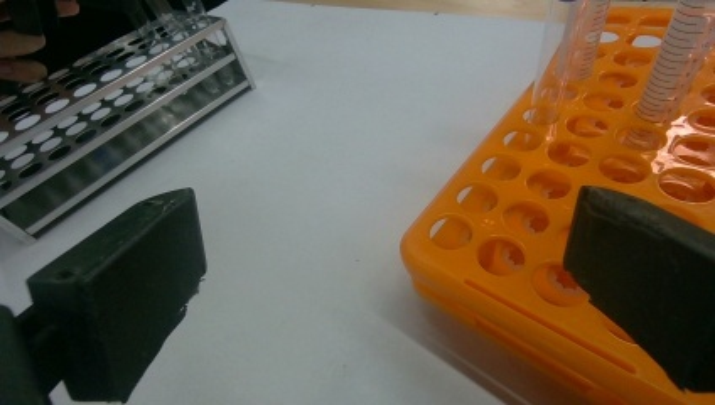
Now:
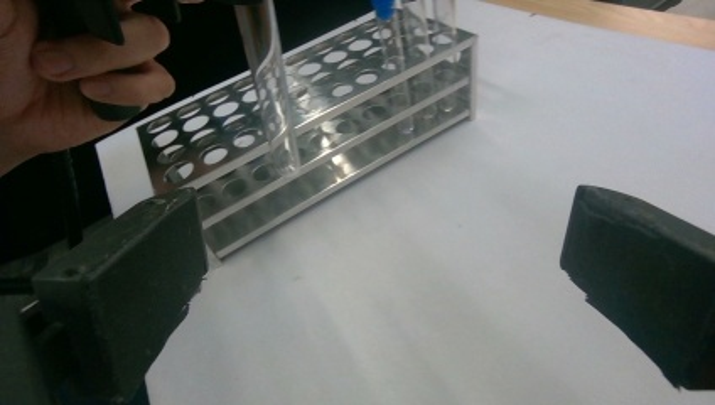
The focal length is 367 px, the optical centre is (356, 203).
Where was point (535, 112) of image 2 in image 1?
[301, 72]
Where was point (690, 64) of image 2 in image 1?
[405, 23]
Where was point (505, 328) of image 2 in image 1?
[253, 213]
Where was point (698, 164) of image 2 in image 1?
[394, 83]
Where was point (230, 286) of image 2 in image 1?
[45, 251]
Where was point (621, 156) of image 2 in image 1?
[351, 88]
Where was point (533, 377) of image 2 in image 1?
[267, 235]
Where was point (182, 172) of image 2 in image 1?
out of view
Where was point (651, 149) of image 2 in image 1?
[370, 80]
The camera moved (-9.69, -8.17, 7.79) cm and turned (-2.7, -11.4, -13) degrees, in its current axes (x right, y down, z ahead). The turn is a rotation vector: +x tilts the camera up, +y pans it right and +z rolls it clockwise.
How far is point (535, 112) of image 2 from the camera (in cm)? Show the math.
Same point in image 1: (301, 72)
Lens distortion: small
Without the rotation = (301, 72) rotated by (2.7, 11.4, 13) degrees = (407, 52)
Disparity in x = 407 − 535 = -128 px
Pixels from centre = 407 − 356 = 51 px
Depth = (focal length × move right − pixels from centre × move ahead) ÷ disparity = (367 × (-9.69) − 51 × 7.79) ÷ (-128) = (-3556.23 − 397.29) ÷ (-128) = -3953.52 ÷ (-128) = 30.9 cm
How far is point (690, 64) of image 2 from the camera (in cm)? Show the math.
Same point in image 1: (405, 23)
Lens distortion: small
Without the rotation = (405, 23) rotated by (2.7, 11.4, 13) degrees = (530, 15)
Disparity in x = 530 − 690 = -160 px
Pixels from centre = 530 − 356 = 174 px
Depth = (focal length × move right − pixels from centre × move ahead) ÷ disparity = (367 × (-9.69) − 174 × 7.79) ÷ (-160) = (-3556.23 − 1355.46) ÷ (-160) = -4911.69 ÷ (-160) = 30.7 cm
